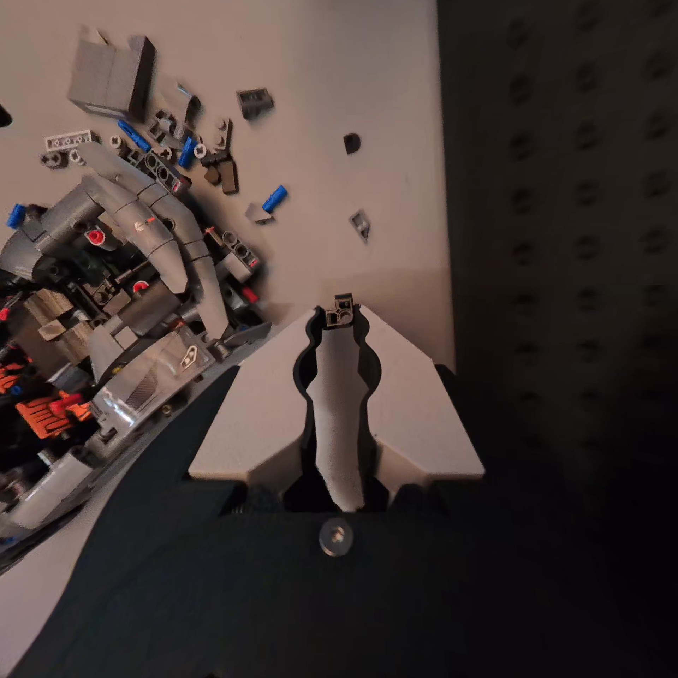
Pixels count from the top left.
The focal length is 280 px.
(1) Could you figure out which of the black perforated board at (550, 220) and the grey lego car at (110, 293) is farther away?
[A] the black perforated board
[B] the grey lego car
Solution: B
(2) Camera distance of pixel (34, 537)?
[A] 17.2 centimeters
[B] 11.5 centimeters
[C] 25.8 centimeters
[D] 38.6 centimeters
Solution: A
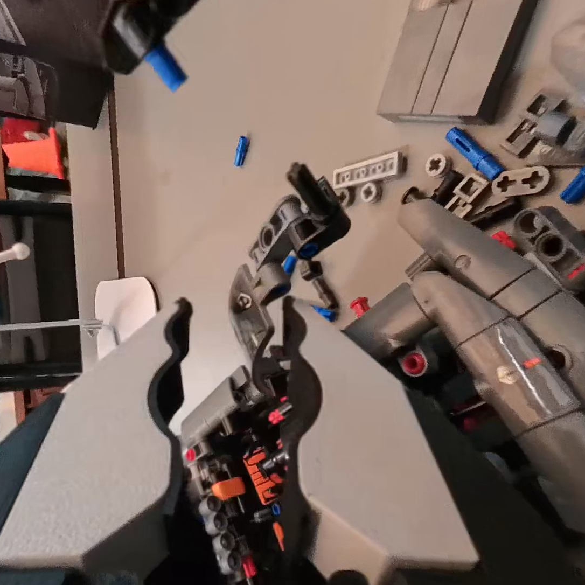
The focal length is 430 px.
(3) Could you figure out which of the model car at (532, 390) and pixel (368, 50) is farther away?
[A] pixel (368, 50)
[B] the model car at (532, 390)
Solution: A
(4) Camera distance of the blue pin at (166, 69)?
[A] 39.3 centimeters
[B] 9.2 centimeters
[C] 19.0 centimeters
Solution: B
